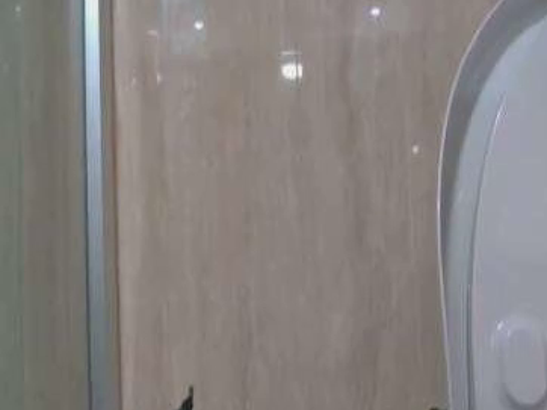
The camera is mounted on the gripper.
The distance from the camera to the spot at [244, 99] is 728 millimetres.
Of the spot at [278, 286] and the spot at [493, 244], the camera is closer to the spot at [493, 244].
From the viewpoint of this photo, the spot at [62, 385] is 602 millimetres away.
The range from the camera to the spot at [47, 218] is 620 millimetres.
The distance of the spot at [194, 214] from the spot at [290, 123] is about 168 millimetres.
